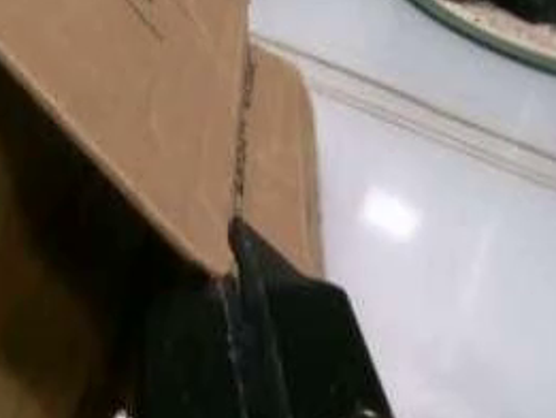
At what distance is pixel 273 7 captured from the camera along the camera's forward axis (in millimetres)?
476

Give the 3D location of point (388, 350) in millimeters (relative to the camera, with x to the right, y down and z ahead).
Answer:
(37, 36, 242)

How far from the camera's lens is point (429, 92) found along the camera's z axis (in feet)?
1.40

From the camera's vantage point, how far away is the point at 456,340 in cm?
25.6

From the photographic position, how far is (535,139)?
41.2 cm

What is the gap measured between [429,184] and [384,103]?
0.229 feet

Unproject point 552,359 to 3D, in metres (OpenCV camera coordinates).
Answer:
(0.096, 0.041, 0.264)

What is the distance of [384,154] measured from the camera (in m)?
0.35

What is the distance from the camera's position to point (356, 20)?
492 millimetres

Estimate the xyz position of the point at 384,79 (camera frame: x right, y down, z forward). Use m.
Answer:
(0.060, -0.055, 0.423)

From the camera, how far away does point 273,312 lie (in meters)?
0.12

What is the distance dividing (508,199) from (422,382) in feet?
0.45

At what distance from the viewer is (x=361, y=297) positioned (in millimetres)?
260

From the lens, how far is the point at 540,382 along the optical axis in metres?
0.25

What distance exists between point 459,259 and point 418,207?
0.097 feet
